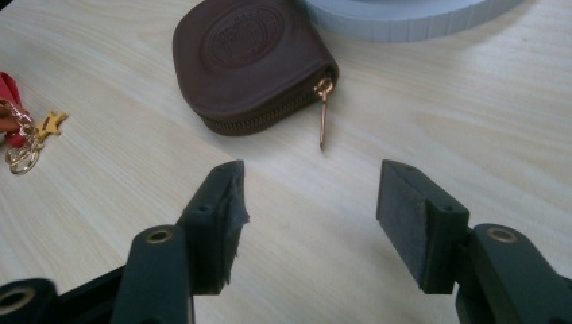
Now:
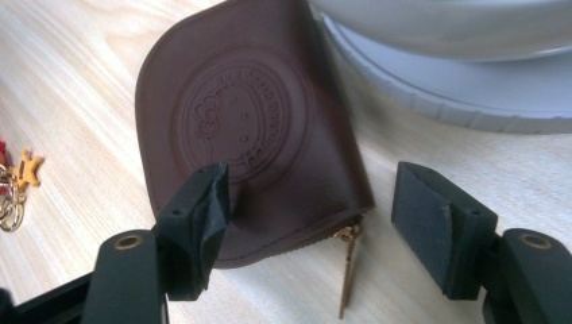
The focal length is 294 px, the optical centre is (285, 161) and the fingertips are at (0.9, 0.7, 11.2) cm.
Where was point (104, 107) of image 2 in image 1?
[132, 74]
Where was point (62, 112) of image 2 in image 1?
[91, 83]
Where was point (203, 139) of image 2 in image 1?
[224, 48]
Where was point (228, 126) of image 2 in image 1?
[242, 38]
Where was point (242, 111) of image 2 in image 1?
[252, 30]
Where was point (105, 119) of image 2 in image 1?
[132, 80]
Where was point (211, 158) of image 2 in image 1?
[230, 57]
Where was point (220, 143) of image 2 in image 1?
[236, 48]
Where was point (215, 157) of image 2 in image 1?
[233, 55]
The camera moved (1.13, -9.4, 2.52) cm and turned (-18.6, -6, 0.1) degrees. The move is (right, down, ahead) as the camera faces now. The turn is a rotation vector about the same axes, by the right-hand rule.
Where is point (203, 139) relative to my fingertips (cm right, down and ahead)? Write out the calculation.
Match in image 1: (224, 48)
Lens distortion: small
With the camera's turn undone = (224, 48) rotated by (18.6, 6, -0.1) degrees = (246, -79)
Parallax in y = -79 − 139 = -218 px
Pixels from centre = -79 − 161 = -240 px
Depth = (focal length × move down − pixels from centre × move ahead) / parallax = (294 × (-9.4) − (-240) × 2.52) / (-218) = (-2763.6 − (-604.8)) / (-218) = -2158.8 / (-218) = 9.9 cm
Right of the camera = (x − centre x) × depth / focal length = (203 − 285) × 9.9 / 294 = -2.8 cm
Down from the camera = (y − centre y) × depth / focal length = (139 − 161) × 9.9 / 294 = -0.7 cm
Offset = (right, down, depth) − fingertips = (-2.8, -0.7, 9.9) − (0.9, 0.7, 11.2) = (-3.7, -1.4, -1.3) cm
Would closing now pinch that exact spot? maybe
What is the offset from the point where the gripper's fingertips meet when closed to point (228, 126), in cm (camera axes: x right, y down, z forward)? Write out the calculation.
Match in image 1: (242, 38)
Lens distortion: small
With the camera's turn undone = (242, 38) rotated by (18.6, 6, -0.1) degrees = (267, -95)
Parallax in y = -95 − 126 = -221 px
Pixels from centre = -95 − 161 = -256 px
Depth = (focal length × move down − pixels from centre × move ahead) / parallax = (294 × (-9.4) − (-256) × 2.52) / (-221) = (-2763.6 − (-645.12)) / (-221) = -2118.48 / (-221) = 9.6 cm
Right of the camera = (x − centre x) × depth / focal length = (228 − 285) × 9.6 / 294 = -1.9 cm
Down from the camera = (y − centre y) × depth / focal length = (126 − 161) × 9.6 / 294 = -1.1 cm
Offset = (right, down, depth) − fingertips = (-1.9, -1.1, 9.6) − (0.9, 0.7, 11.2) = (-2.8, -1.8, -1.6) cm
Would closing now pinch that exact spot? no
